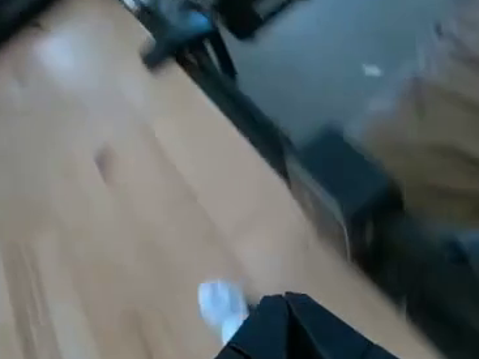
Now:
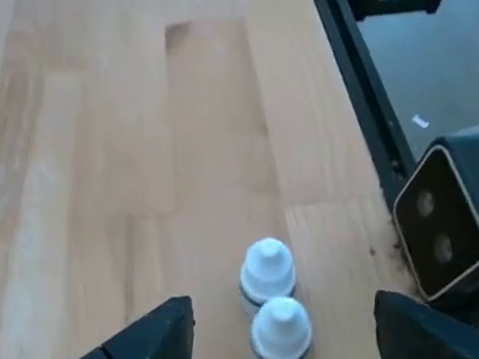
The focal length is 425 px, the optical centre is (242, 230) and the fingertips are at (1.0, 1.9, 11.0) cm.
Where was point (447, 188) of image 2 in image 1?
[308, 189]
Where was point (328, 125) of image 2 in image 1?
[239, 169]
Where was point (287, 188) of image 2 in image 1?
[227, 229]
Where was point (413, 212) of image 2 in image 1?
[309, 208]
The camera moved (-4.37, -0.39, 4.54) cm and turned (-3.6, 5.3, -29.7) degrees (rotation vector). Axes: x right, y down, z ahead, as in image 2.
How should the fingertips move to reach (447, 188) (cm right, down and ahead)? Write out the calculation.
Match in image 1: (308, 189)
Lens distortion: small
Without the rotation = (308, 189) rotated by (3.6, -5.3, 29.7) degrees = (288, 192)
Shift in x = 288 - 447 = -159 px
Pixels from centre = 288 - 242 = 46 px
Depth = (focal length * move right - pixels from centre * move ahead) / shift = (425 * (-4.37) - 46 * 4.54) / (-159) = (-1857.25 - 208.84) / (-159) = -2066.09 / (-159) = 13.0 cm
Right of the camera = (x - centre x) * depth / focal length = (447 - 242) * 13.0 / 425 = 6.3 cm
Down from the camera = (y - centre y) * depth / focal length = (188 - 230) * 13.0 / 425 = -1.3 cm
From the fingertips = (right, down, depth) - fingertips = (6.3, -1.3, 13.0) - (1.0, 1.9, 11.0) = (5.3, -3.2, 2.0) cm
Between the fingers? no
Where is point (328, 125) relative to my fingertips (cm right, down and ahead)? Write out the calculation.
Match in image 1: (239, 169)
Lens distortion: small
Without the rotation = (239, 169) rotated by (3.6, -5.3, 29.7) degrees = (239, 139)
Shift in x = 239 - 328 = -89 px
Pixels from centre = 239 - 242 = -3 px
Depth = (focal length * move right - pixels from centre * move ahead) / shift = (425 * (-4.37) - (-3) * 4.54) / (-89) = (-1857.25 - (-13.62)) / (-89) = -1843.63 / (-89) = 20.7 cm
Right of the camera = (x - centre x) * depth / focal length = (328 - 242) * 20.7 / 425 = 4.2 cm
Down from the camera = (y - centre y) * depth / focal length = (125 - 230) * 20.7 / 425 = -5.1 cm
From the fingertips = (right, down, depth) - fingertips = (4.2, -5.1, 20.7) - (1.0, 1.9, 11.0) = (3.2, -7.0, 9.7) cm
Between the fingers? no
